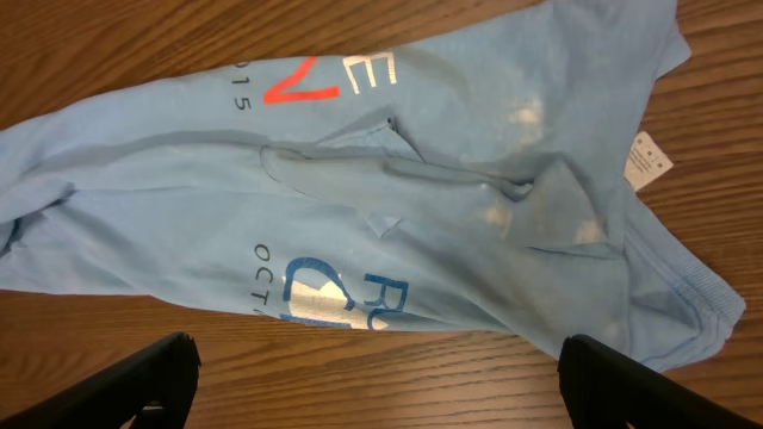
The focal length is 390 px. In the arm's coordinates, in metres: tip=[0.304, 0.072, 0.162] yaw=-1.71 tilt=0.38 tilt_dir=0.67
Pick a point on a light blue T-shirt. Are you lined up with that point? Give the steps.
Light blue T-shirt: at (383, 190)
Where the gripper would land: (449, 228)
Gap right in the picture: about -0.041 m
Gap up in the picture: about 0.024 m
Picture right, in the arm's axes = (cos(yaw), sin(yaw)) = (cos(-1.71), sin(-1.71)) = (-0.139, -0.990)
Picture up, in the arm's axes = (-sin(yaw), cos(yaw)) = (0.990, -0.139)
Move = gap right * picture right + gap up * picture up = -0.041 * (-0.139, -0.990) + 0.024 * (0.990, -0.139) = (0.029, 0.037) m
Target = tip + move = (0.304, 0.072) + (0.029, 0.037) = (0.333, 0.109) m
Length of the move = sqrt(0.029^2 + 0.037^2) = 0.047 m
Lined up (within 0.02 m)? 0.047 >= 0.02, so no
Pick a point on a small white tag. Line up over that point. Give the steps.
Small white tag: at (647, 165)
Where the gripper would land: (449, 228)
Gap right in the picture: about 0.110 m
Gap up in the picture: about 0.042 m
Picture right, in the arm's axes = (cos(yaw), sin(yaw)) = (cos(-1.71), sin(-1.71)) = (-0.139, -0.990)
Picture up, in the arm's axes = (-sin(yaw), cos(yaw)) = (0.990, -0.139)
Move = gap right * picture right + gap up * picture up = 0.110 * (-0.139, -0.990) + 0.042 * (0.990, -0.139) = (0.026, -0.115) m
Target = tip + move = (0.304, 0.072) + (0.026, -0.115) = (0.330, -0.043) m
Length of the move = sqrt(0.026^2 + (-0.115)^2) = 0.118 m
Already lined up (within 0.02 m)? 0.118 >= 0.02, so no
